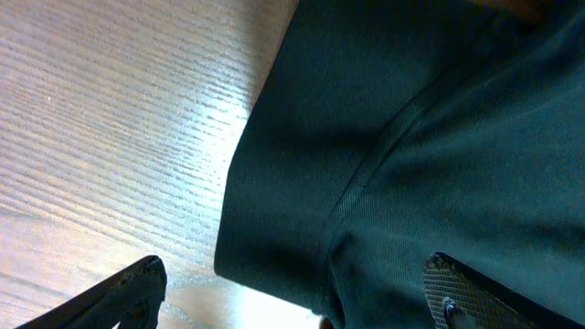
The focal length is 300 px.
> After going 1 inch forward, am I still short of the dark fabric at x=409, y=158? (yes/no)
Yes.
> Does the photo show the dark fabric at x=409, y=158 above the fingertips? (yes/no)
Yes.
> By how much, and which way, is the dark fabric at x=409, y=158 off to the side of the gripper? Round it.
Right 0.06 metres.
